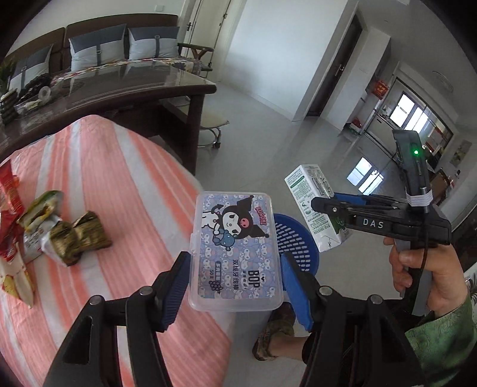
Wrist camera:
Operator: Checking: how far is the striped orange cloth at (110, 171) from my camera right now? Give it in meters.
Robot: 0.239m.
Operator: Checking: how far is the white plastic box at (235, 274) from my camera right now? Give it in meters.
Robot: 0.110m.
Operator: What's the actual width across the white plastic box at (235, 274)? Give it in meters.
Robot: 0.059m.
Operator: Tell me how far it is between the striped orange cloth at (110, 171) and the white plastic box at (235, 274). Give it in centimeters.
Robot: 25.8cm.
